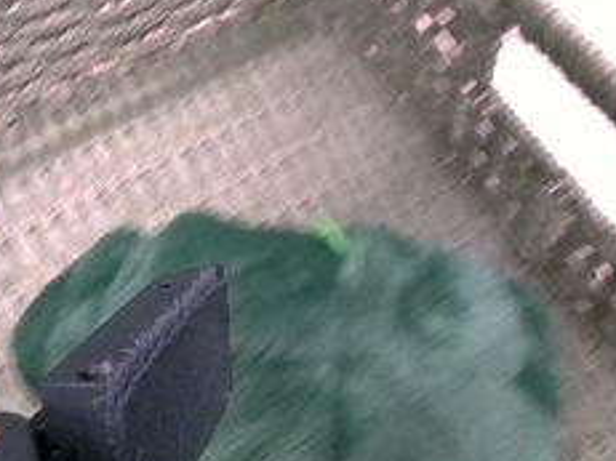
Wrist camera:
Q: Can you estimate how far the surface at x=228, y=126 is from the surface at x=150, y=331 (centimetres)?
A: 21 centimetres
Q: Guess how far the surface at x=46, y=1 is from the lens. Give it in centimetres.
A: 26 centimetres
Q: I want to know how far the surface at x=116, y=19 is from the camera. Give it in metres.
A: 0.28 metres
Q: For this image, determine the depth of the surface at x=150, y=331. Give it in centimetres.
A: 8 centimetres
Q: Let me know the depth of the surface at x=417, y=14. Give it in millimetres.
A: 210 millimetres
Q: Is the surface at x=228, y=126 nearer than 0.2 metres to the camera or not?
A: No
